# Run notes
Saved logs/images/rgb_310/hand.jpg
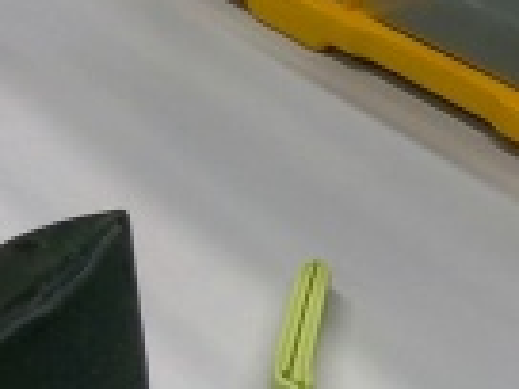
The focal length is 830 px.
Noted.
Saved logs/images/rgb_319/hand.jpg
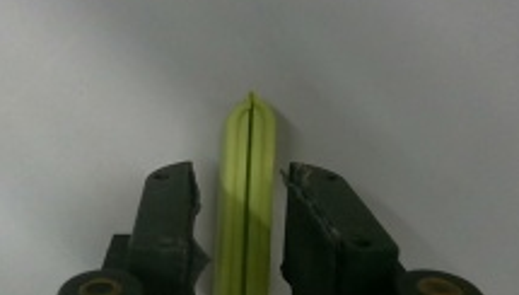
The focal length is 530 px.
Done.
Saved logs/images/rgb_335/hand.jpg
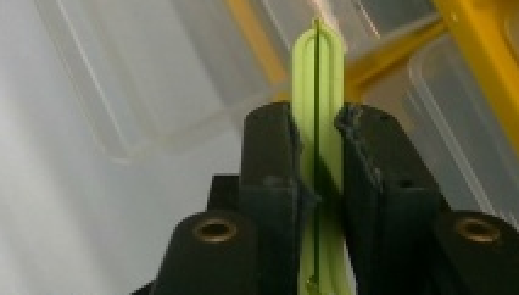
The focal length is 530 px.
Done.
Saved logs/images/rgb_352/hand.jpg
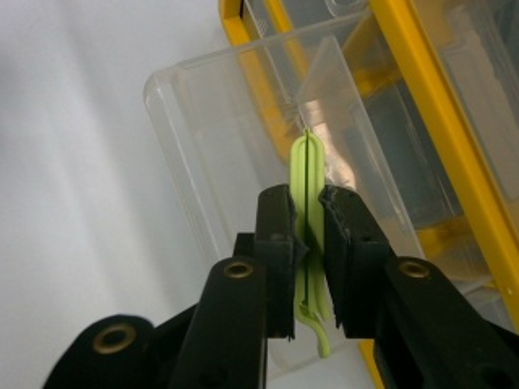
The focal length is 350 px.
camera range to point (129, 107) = 328 millimetres
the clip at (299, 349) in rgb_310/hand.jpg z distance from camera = 237 millimetres
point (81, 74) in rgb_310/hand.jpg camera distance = 398 millimetres
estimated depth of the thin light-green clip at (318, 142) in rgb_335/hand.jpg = 103 millimetres
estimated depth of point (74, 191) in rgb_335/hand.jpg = 322 millimetres
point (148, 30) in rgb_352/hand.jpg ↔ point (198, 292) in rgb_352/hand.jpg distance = 251 millimetres
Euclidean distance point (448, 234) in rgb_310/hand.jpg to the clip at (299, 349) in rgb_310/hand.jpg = 95 millimetres
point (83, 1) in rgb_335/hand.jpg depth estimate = 335 millimetres
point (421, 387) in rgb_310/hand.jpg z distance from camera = 241 millimetres
